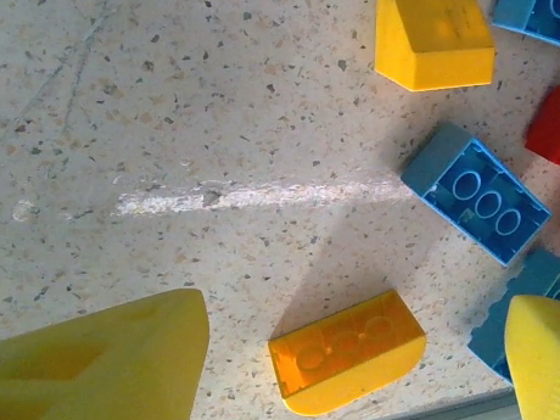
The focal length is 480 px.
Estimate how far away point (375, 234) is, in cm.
21.1
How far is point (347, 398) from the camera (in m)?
0.196
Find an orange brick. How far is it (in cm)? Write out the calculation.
Position in the image: (347, 352)
Endpoints: (279, 385), (419, 326)
Span in pixels = sqrt((419 - 279)^2 + (385 - 326)^2) = 152 px
True span ≈ 6.3 cm
Distance from the camera = focal length * true span / span in pixels = 480 * 6.3 / 152 = 19.9 cm
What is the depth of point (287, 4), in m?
0.162
